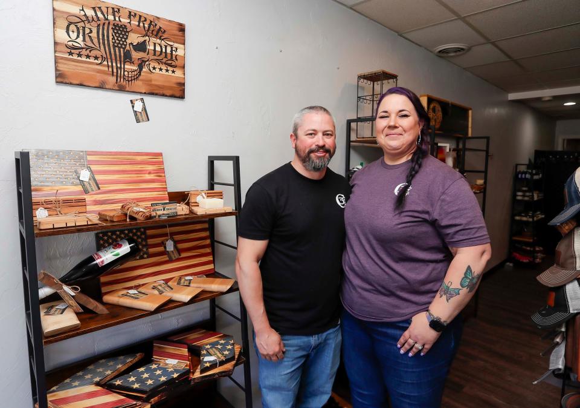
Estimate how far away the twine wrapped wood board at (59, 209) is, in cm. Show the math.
Endpoints: (32, 209), (86, 206)
Physical size ≈ 18.2 cm
Size in the image = sqrt((86 - 32)^2 + (209 - 206)^2) = 54 px
Focal length ≈ 360 px
Depth = focal length * physical size / size in the image = 360 * 18.2 / 54 = 121.3 cm
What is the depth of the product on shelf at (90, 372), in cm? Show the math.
Endpoints: (47, 391), (143, 353)
Physical size ≈ 38.5 cm
Size in the image = sqrt((143 - 47)^2 + (391 - 353)^2) = 103 px
Depth = focal length * physical size / size in the image = 360 * 38.5 / 103 = 134.6 cm
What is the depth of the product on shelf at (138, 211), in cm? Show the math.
Endpoints: (121, 205), (149, 218)
Physical size ≈ 10.9 cm
Size in the image = sqrt((149 - 121)^2 + (218 - 205)^2) = 31 px
Depth = focal length * physical size / size in the image = 360 * 10.9 / 31 = 126.6 cm
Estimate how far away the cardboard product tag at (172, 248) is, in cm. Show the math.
Endpoints: (166, 238), (175, 259)
Physical size ≈ 9.7 cm
Size in the image = sqrt((175 - 166)^2 + (259 - 238)^2) = 23 px
Depth = focal length * physical size / size in the image = 360 * 9.7 / 23 = 151.8 cm
